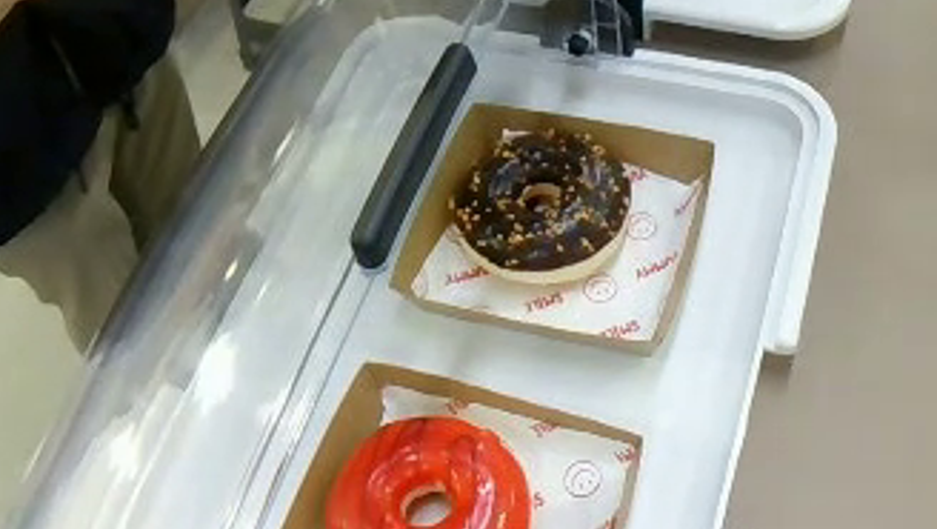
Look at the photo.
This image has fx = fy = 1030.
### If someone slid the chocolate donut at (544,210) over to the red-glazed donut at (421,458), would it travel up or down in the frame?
down

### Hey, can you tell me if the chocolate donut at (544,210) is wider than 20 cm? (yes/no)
no

